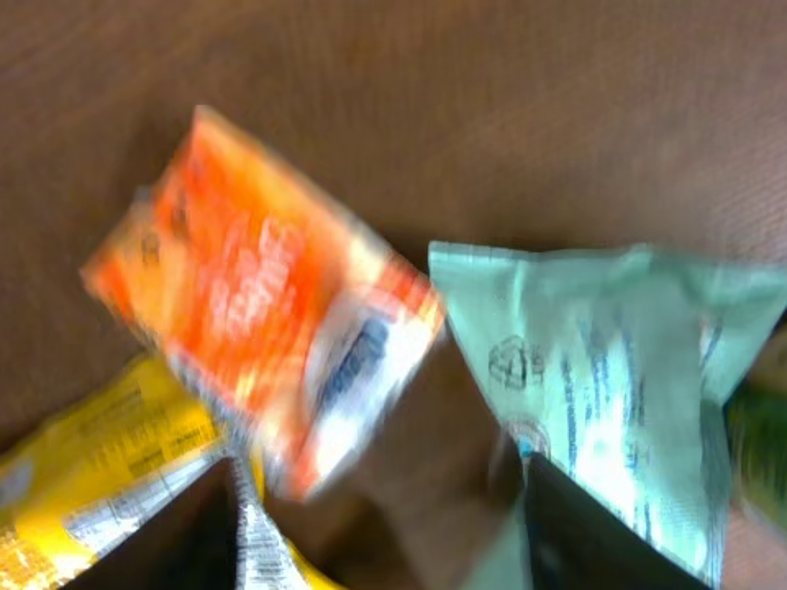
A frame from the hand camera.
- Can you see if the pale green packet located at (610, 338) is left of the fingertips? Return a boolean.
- False
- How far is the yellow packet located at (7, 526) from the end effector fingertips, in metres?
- Approx. 0.107m
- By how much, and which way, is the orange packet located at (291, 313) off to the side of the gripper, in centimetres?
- Left: 2.1cm
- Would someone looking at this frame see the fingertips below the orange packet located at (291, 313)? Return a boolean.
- True
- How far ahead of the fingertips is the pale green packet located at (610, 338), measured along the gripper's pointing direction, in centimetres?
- Approx. 2.2cm
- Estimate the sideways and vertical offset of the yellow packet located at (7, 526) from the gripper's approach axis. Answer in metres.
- Left: 0.096m; down: 0.040m
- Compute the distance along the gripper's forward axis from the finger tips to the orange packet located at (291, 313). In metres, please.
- Approx. 0.036m
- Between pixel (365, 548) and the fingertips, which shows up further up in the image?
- The fingertips
